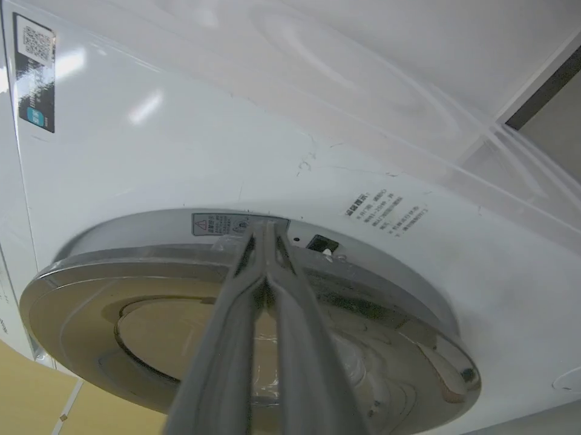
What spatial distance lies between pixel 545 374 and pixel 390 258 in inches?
12.17

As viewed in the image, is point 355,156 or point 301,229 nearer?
point 355,156

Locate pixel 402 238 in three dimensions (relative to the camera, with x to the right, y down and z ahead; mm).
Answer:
(79, 15, 221)

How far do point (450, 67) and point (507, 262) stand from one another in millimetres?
521

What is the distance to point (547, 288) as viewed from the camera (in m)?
0.257

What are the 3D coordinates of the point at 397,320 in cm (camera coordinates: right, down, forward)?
(6.6, 6.4, 19.2)

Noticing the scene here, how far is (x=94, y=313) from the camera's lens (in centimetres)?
25.7

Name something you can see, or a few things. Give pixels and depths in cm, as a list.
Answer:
- washing machine door (80, 290): 20.9 cm

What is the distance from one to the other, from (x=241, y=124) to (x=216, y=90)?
0.022 meters

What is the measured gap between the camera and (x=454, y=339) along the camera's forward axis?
8.47 inches

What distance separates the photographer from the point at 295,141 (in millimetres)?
172

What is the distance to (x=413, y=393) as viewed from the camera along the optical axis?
0.298 meters

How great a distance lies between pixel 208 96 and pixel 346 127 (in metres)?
0.081

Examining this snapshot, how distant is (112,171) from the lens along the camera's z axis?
19.3 centimetres

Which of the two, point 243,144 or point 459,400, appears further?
point 459,400

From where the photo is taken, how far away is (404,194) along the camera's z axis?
0.640 ft

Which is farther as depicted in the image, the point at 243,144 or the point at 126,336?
the point at 126,336

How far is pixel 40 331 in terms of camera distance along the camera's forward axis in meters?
0.270
